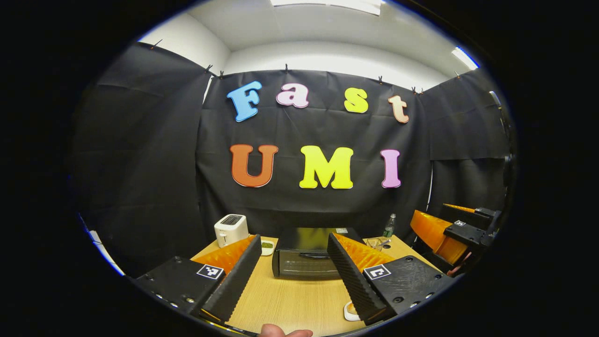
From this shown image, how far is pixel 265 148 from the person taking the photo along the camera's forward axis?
89.7 cm

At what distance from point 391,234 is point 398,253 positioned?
0.449 ft

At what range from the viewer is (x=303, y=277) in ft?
1.371

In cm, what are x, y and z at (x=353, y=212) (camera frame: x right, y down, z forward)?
(33.6, 28.1, 84.7)

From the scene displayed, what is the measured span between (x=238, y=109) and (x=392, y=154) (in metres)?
1.101

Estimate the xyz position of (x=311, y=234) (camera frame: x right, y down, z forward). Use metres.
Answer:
(0.049, 0.278, 0.540)

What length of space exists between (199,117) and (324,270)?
119.2cm

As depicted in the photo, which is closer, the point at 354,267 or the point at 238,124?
the point at 354,267

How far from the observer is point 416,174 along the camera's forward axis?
817 millimetres

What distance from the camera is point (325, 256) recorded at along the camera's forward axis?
1.281 feet

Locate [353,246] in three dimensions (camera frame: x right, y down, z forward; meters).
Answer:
(0.047, 0.073, 0.108)

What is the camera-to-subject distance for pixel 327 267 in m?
0.411

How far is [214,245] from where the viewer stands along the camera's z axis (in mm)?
596

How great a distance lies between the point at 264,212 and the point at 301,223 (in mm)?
238

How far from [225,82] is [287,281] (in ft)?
4.793

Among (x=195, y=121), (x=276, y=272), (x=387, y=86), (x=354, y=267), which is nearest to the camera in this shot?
(x=354, y=267)

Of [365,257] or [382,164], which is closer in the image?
[365,257]

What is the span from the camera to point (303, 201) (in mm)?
874

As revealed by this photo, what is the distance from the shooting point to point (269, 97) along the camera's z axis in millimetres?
903

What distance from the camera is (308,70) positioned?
0.908 m

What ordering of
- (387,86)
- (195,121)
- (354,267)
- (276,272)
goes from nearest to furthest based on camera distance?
(354,267) → (276,272) → (195,121) → (387,86)

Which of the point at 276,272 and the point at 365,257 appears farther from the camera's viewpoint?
the point at 276,272

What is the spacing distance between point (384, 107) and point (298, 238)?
1103 millimetres
